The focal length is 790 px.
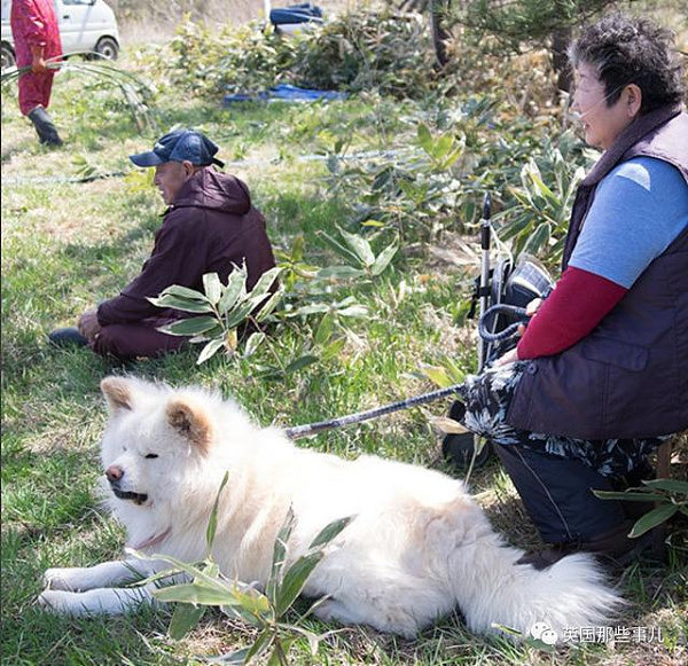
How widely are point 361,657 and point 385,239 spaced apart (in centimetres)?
367

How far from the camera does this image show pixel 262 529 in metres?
2.68

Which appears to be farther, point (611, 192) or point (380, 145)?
point (380, 145)

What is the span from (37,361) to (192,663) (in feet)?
9.99

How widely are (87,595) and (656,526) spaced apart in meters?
1.96

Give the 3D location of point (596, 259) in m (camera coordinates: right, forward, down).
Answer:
(0.71, 2.22, -0.21)

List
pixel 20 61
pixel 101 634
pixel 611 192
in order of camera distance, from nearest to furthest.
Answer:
pixel 611 192
pixel 101 634
pixel 20 61

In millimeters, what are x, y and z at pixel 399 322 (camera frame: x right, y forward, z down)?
(318, 4543, -59)

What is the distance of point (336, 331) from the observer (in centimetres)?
446

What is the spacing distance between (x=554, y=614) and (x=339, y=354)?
2.20m

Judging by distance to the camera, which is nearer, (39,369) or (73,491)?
(73,491)

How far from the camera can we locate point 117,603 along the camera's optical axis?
2.79 metres

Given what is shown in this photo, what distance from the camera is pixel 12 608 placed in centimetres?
295

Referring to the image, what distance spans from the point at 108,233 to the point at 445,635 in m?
5.25

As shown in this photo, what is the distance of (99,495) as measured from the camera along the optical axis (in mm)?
3512

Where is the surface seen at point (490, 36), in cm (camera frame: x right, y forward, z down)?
(83, 450, -168)

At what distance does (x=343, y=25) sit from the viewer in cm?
1191

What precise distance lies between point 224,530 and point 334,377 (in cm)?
143

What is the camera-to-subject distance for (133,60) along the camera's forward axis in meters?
10.7

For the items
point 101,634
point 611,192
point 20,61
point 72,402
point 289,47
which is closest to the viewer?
point 611,192

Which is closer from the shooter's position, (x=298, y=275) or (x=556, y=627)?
(x=556, y=627)

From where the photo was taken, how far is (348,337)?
171 inches

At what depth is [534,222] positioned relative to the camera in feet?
14.0
